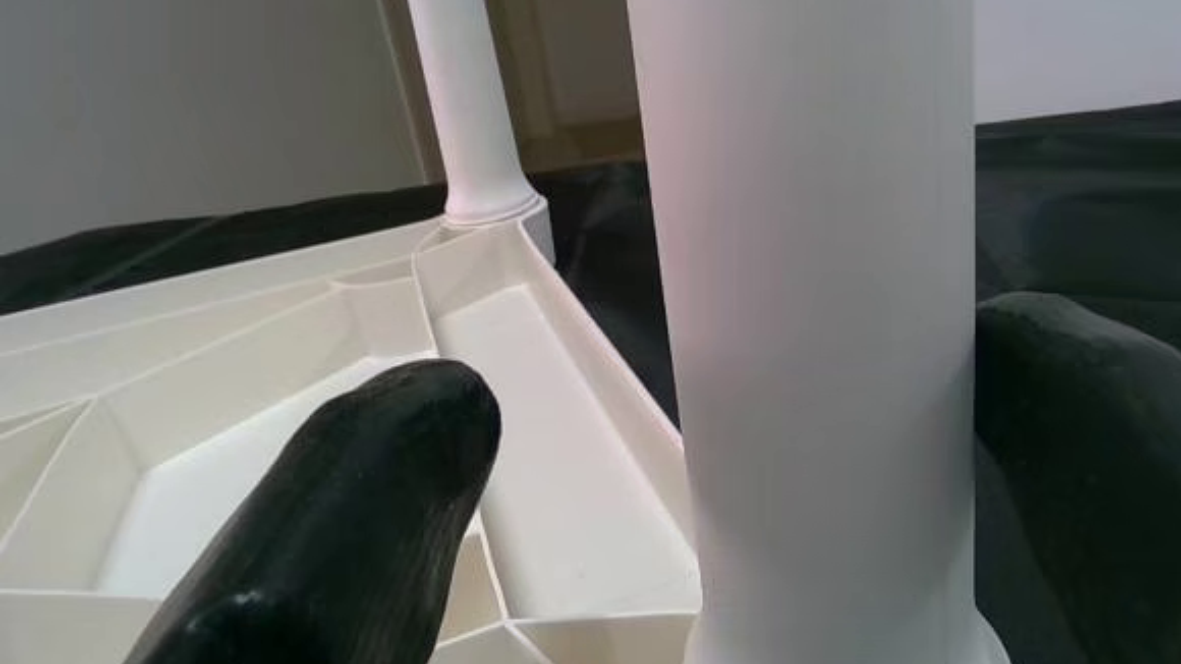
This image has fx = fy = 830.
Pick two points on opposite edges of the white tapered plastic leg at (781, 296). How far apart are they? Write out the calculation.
Actual size: about 3.2 cm
Endpoints: (667, 303), (972, 287)
Size in the image = sqrt((972 - 667)^2 + (303 - 287)^2) = 305 px
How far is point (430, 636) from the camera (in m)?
0.082
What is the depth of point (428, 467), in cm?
8.1
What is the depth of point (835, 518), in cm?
8.6
